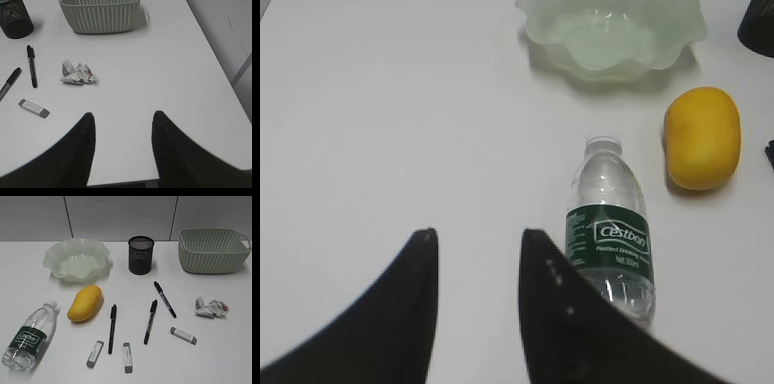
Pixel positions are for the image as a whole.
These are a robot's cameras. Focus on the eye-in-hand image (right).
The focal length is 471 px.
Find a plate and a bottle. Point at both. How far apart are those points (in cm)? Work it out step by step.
Plate: pixel (611, 15), depth ≈ 61.3 cm
Bottle: pixel (611, 235), depth ≈ 33.8 cm
Difference across the image ≈ 24.3 cm
Depth difference = 61.3 - 33.8 = 27.5 cm
Total distance = √(difference across the image² + depth difference²) = √(24.3² + 27.5²) = 36.7 cm
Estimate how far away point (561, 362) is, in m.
0.073
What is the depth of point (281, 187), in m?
0.444
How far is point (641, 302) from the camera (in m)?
0.317
